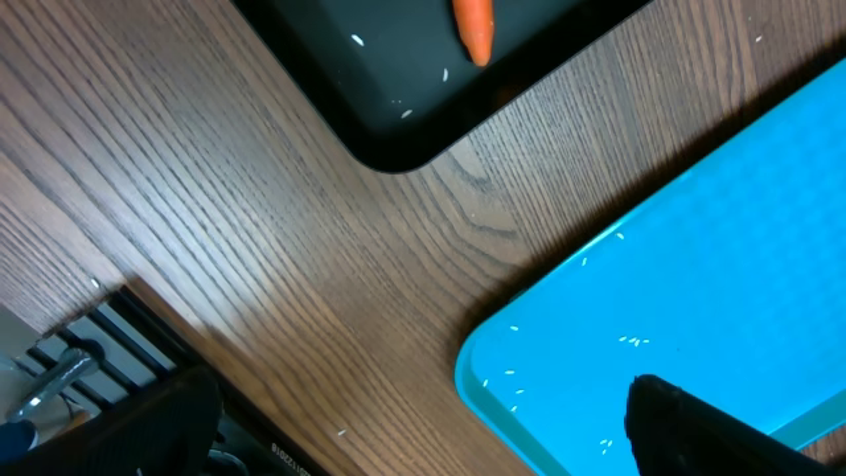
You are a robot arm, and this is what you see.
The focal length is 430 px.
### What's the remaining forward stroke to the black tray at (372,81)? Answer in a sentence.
Projected onto the approach axis, the distance from the fingertips to the black tray comes to 15.3 centimeters.

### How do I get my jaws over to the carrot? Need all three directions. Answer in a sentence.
The fingertips will meet the carrot after a gripper-frame move of 2.3 centimeters right, 7.6 centimeters up and 14.4 centimeters forward.

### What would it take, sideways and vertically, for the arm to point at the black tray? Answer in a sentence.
Lining up the fingers on the black tray means moving them 2.5 centimeters left and 4.9 centimeters up.

